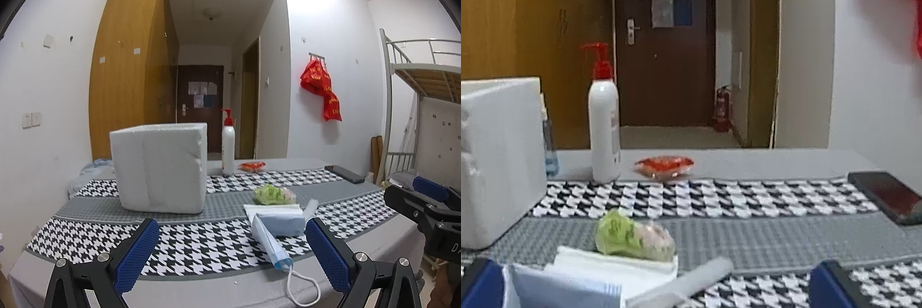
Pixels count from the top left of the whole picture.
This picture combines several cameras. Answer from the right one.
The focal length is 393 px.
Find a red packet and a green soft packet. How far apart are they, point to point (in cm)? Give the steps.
Red packet: pixel (665, 165), depth ~ 58.3 cm
Green soft packet: pixel (633, 232), depth ~ 36.2 cm
Difference in the image plane ~ 6.6 cm
Depth difference = 58.3 - 36.2 = 22.1 cm
Distance = sqrt(difference in the image plane**2 + depth difference**2) = sqrt(6.6**2 + 22.1**2) = 23.1 cm
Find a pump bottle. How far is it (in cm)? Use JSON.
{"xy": [604, 127], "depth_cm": 55.2}
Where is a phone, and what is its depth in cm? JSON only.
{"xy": [895, 197], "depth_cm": 45.7}
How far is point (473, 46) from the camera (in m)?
1.536
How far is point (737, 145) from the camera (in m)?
3.475
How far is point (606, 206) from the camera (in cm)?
49.8
